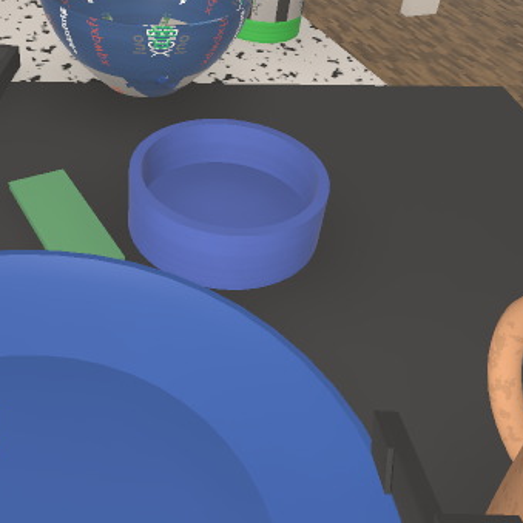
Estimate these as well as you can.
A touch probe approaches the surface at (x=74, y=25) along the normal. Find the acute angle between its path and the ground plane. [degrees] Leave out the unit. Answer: 11
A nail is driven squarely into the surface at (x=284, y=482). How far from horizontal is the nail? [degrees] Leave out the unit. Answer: 58
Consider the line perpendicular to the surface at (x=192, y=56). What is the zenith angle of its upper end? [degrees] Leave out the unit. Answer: 66
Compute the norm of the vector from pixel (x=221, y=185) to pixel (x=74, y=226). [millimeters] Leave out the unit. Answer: 69
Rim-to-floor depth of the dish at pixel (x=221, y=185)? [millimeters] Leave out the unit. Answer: 21
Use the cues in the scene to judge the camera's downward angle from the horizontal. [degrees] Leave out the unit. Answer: 42
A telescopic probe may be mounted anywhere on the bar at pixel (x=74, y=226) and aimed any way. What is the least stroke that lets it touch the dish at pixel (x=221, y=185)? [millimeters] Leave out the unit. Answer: 8
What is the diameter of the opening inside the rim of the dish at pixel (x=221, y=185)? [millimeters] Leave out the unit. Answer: 74
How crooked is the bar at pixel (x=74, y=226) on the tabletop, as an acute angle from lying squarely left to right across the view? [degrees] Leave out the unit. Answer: 56
